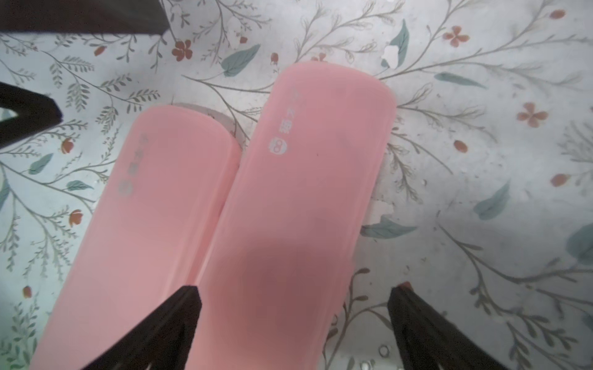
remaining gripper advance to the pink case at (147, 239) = 34 millimetres
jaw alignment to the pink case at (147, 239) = left 89 millimetres and up 3 millimetres
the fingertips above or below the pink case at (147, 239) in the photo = below
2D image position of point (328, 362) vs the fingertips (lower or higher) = lower
